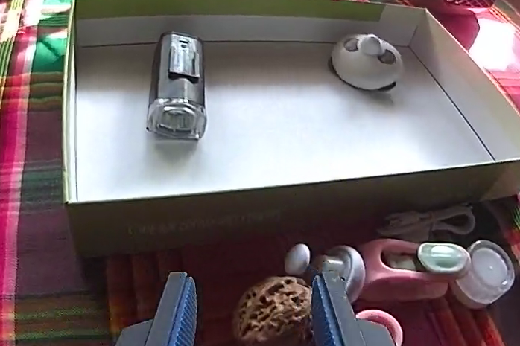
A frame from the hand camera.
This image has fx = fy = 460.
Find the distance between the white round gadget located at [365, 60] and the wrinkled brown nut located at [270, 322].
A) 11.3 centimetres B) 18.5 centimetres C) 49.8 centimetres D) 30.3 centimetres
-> B) 18.5 centimetres
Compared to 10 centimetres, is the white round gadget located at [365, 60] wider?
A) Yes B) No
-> B) No
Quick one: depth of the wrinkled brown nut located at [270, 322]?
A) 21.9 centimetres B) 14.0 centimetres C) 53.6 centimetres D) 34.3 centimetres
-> B) 14.0 centimetres
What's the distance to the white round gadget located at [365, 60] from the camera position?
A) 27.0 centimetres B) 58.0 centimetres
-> A) 27.0 centimetres
